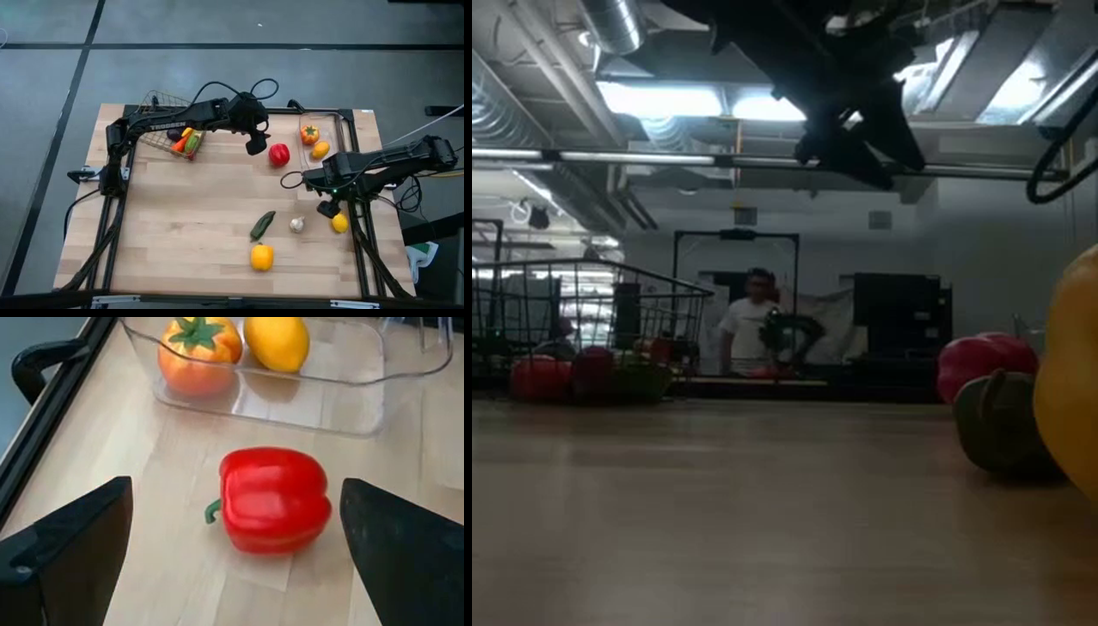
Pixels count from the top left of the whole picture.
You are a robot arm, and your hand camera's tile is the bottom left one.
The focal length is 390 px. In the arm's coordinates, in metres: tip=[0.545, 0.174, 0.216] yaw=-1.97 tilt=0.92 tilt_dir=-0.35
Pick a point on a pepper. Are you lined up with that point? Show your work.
Pepper: pixel (274, 500)
Going straight down, the gripper lands at: (237, 609)
Offset right in the picture ≈ 0.027 m
Offset up in the picture ≈ 0.058 m
Picture right, in the arm's axes = (cos(yaw), sin(yaw)) = (cos(-1.97), sin(-1.97)) = (-0.389, -0.921)
Picture up, in the arm's axes = (-sin(yaw), cos(yaw)) = (0.921, -0.389)
Move = offset right * picture right + offset up * picture up = 0.027 * (-0.389, -0.921) + 0.058 * (0.921, -0.389) = (0.043, -0.047) m
Target = tip + move = (0.545, 0.174) + (0.043, -0.047) = (0.588, 0.127) m
Length of the move = sqrt(0.043^2 + (-0.047)^2) = 0.064 m
Lined up (within 0.02 m)? 0.064 >= 0.02, so no
